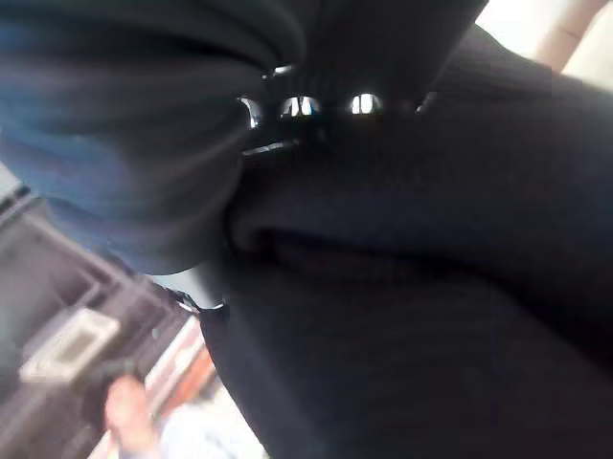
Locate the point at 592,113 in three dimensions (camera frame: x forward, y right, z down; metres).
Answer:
(0.062, 0.062, -0.027)

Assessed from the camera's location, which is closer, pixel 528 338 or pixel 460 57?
pixel 528 338

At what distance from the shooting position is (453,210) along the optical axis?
60mm

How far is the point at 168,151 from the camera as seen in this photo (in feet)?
0.185

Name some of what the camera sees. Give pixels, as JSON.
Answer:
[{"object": "black fabric", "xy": [431, 288]}]

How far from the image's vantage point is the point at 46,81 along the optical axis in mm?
45

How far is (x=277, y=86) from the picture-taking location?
2.87 inches

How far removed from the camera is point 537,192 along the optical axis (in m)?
0.062

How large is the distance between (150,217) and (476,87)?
0.274 ft

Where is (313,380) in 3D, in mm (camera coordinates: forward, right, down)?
(64, 4, 29)

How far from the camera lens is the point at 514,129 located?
6.4cm

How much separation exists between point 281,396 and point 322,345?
0.018m

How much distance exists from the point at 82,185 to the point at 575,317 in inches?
3.89

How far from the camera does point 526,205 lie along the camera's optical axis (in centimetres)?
6.2

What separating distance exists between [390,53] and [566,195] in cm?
4.9

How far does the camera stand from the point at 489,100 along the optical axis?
0.072m
